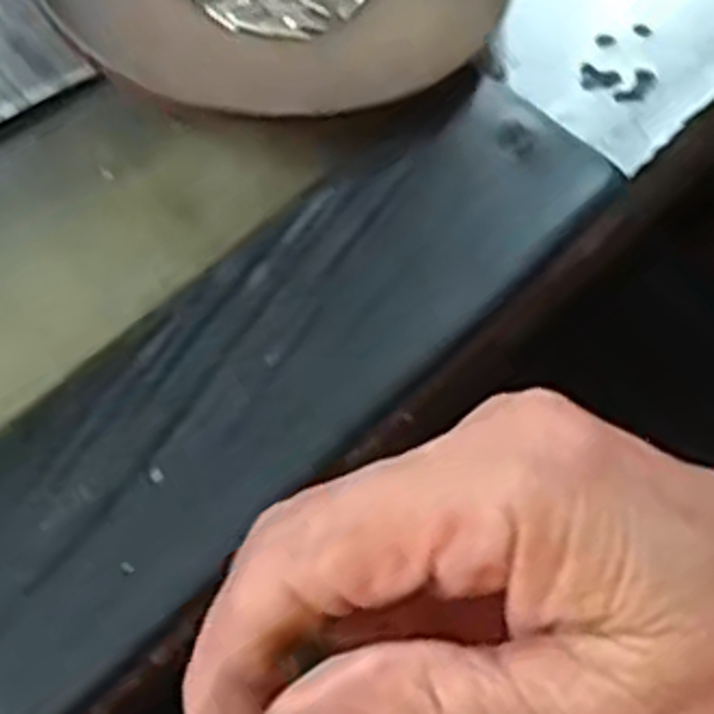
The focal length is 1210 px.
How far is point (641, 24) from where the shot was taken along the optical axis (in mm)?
300

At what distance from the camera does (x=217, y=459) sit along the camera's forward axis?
240 mm

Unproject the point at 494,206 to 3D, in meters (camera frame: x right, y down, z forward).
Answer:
(0.030, -0.033, 0.263)

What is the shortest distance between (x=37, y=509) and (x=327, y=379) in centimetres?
6.0

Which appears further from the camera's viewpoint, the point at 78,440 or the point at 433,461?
the point at 78,440

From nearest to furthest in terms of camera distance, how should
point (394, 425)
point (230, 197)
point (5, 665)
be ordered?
point (5, 665) < point (394, 425) < point (230, 197)

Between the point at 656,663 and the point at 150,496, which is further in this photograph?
the point at 150,496

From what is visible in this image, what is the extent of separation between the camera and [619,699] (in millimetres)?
178

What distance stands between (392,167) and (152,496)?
3.41 inches

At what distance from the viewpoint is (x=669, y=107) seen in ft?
0.94

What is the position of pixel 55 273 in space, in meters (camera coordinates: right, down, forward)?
(-0.064, -0.018, 0.264)

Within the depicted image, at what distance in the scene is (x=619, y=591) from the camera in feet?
0.59

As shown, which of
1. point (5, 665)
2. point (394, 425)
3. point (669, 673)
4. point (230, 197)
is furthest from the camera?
point (230, 197)

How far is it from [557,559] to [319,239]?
0.10 meters

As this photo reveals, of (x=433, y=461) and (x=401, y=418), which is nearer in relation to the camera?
(x=433, y=461)

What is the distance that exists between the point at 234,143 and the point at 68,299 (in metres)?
0.05

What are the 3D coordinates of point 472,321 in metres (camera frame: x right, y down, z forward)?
(0.025, -0.008, 0.258)

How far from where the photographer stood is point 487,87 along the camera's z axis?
276 mm

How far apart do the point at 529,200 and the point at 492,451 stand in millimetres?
95

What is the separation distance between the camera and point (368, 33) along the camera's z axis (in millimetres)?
281

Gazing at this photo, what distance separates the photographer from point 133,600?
0.748 ft

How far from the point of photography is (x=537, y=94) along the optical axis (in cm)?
29.2

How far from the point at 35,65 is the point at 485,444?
0.16m
